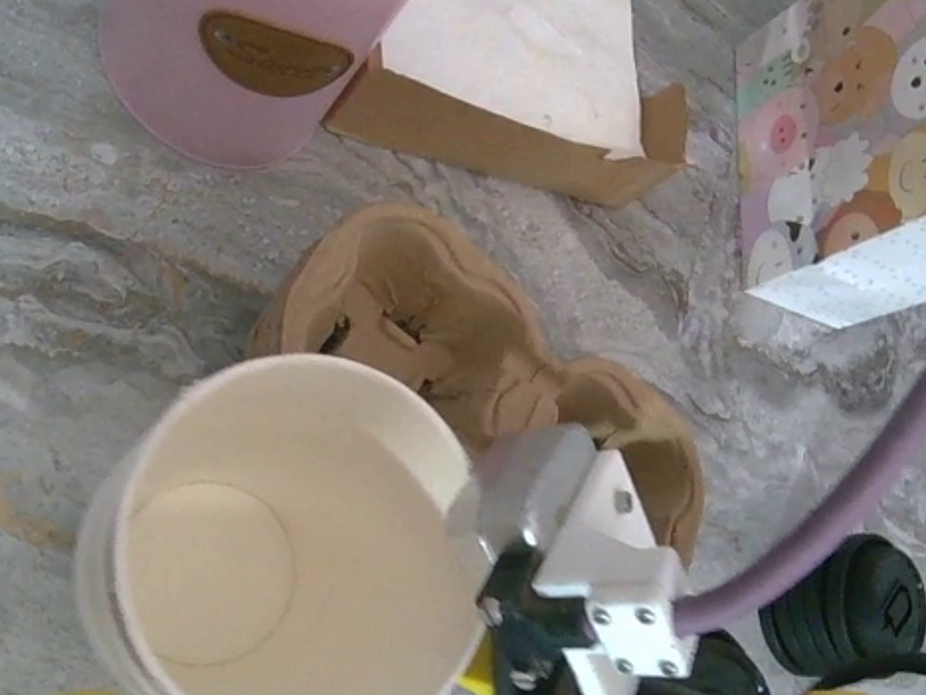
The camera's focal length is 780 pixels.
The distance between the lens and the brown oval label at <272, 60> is 0.291 m.
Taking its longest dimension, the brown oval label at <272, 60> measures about 0.053 m.
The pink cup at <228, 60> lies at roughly 0.293 m from the camera.
